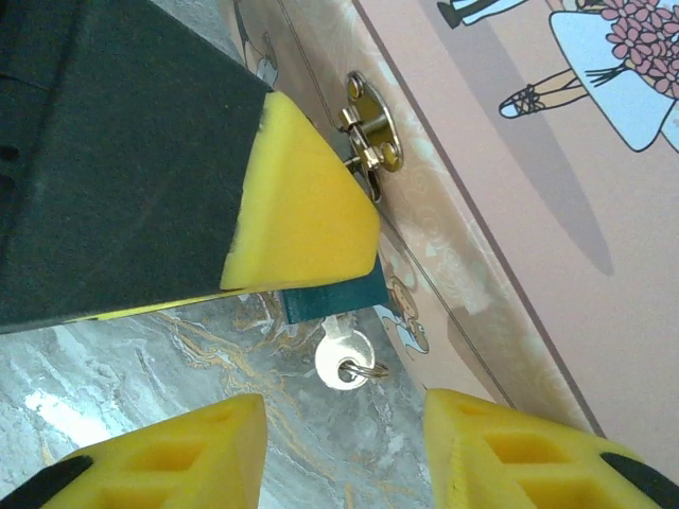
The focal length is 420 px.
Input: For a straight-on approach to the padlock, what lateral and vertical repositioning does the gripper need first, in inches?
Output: Left 0.1 inches; up 1.0 inches
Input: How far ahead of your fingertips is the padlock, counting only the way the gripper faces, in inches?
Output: 0.3 inches
